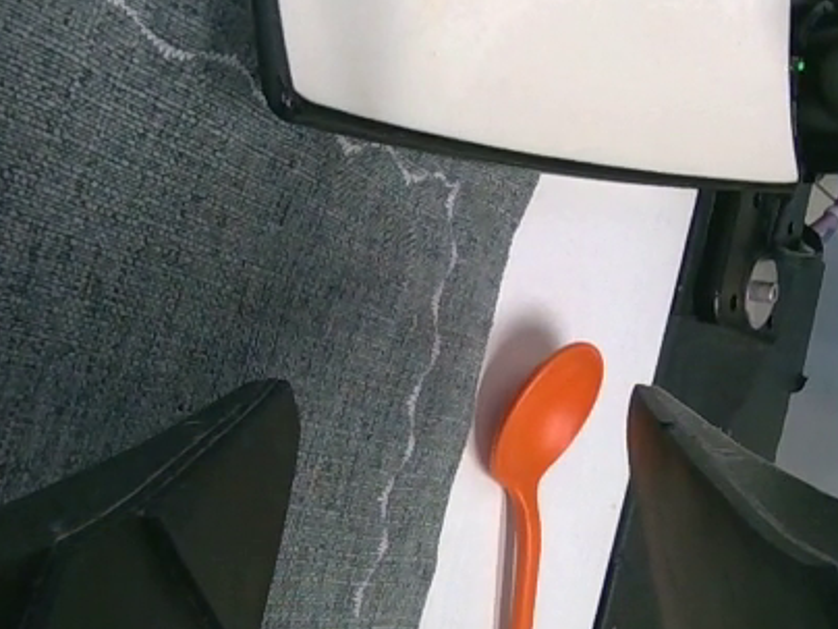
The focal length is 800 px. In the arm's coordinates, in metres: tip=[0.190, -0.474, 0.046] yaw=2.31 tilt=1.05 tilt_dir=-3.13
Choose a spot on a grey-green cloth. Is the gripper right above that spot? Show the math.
Grey-green cloth: at (75, 237)
Where the gripper would land: (343, 366)
Gap right in the picture ≈ -0.055 m
Gap up in the picture ≈ 0.033 m
Picture right, in the arm's axes = (cos(yaw), sin(yaw)) = (cos(2.31), sin(2.31)) = (-0.674, 0.739)
Picture up, in the arm's axes = (-sin(yaw), cos(yaw)) = (-0.739, -0.674)
Move = gap right · picture right + gap up · picture up = -0.055 · (-0.674, 0.739) + 0.033 · (-0.739, -0.674) = (0.013, -0.063) m
New position = tip + move = (0.190, -0.474) + (0.013, -0.063) = (0.203, -0.537) m
Length of the move = √(0.013² + (-0.063)²) = 0.064 m
Lined up (within 0.02 m)? 0.064 ≥ 0.02, so no
